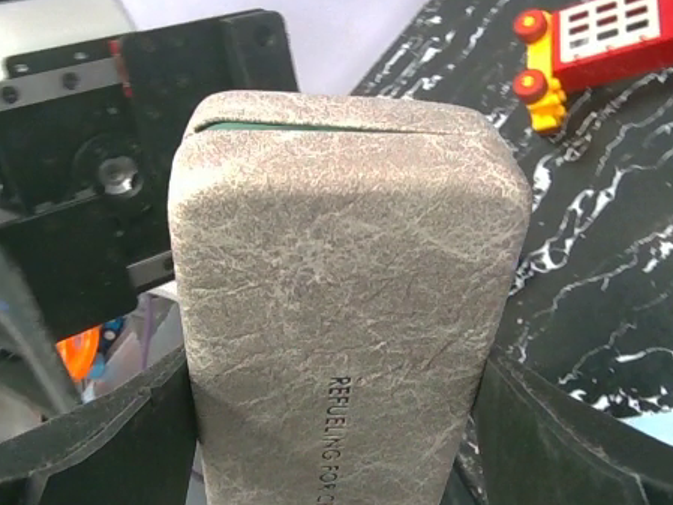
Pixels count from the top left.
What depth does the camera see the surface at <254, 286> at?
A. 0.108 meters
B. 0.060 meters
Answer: A
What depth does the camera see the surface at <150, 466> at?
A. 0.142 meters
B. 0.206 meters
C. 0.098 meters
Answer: C
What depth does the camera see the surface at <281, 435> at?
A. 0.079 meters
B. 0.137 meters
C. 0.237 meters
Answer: B
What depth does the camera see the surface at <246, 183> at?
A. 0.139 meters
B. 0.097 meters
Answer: B
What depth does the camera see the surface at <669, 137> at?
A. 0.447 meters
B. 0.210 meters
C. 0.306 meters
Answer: A
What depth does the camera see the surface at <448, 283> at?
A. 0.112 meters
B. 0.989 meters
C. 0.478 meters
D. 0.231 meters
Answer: A
